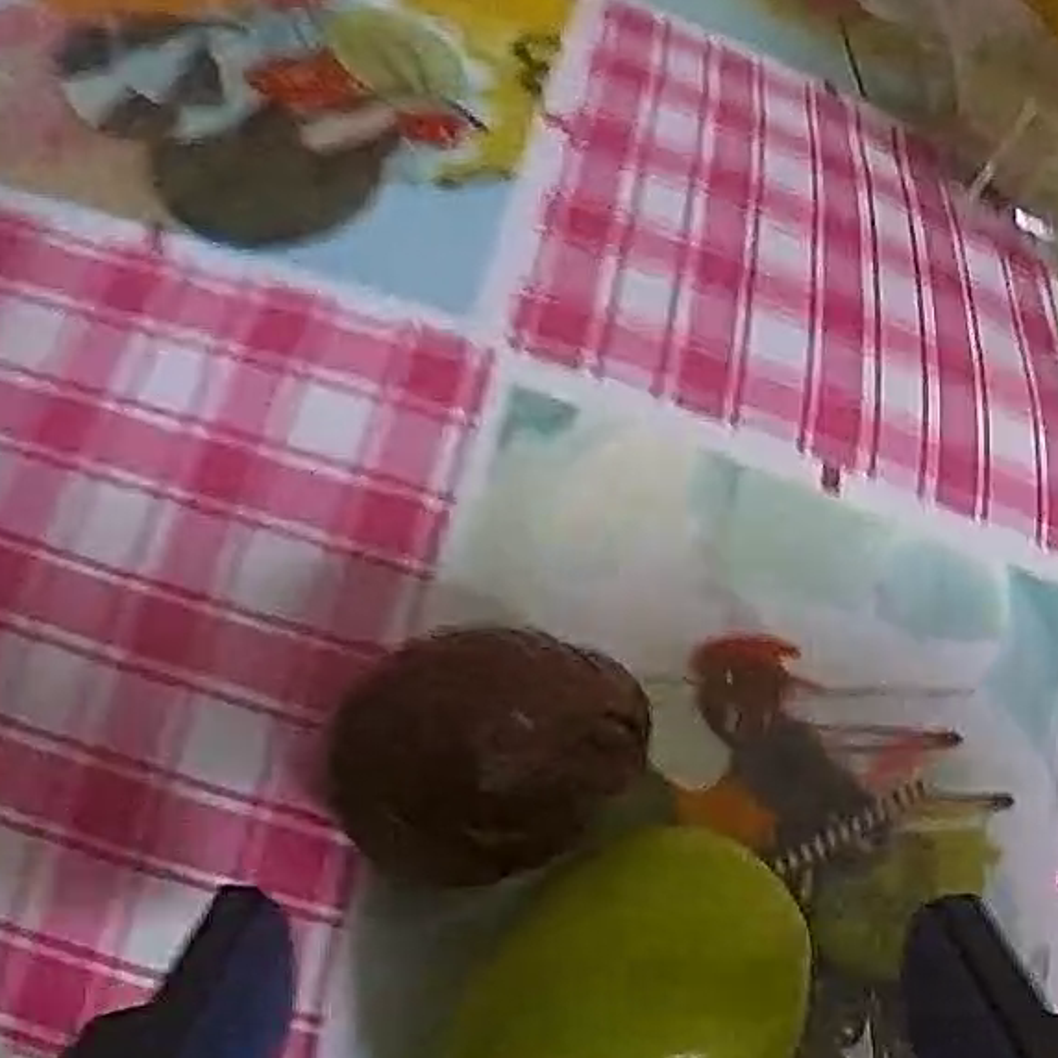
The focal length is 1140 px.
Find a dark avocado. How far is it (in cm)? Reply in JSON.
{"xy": [491, 753], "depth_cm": 13.3}
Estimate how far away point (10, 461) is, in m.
0.15
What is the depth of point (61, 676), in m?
0.15
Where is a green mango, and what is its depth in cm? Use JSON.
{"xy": [618, 1010], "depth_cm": 12.1}
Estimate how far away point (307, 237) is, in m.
0.19
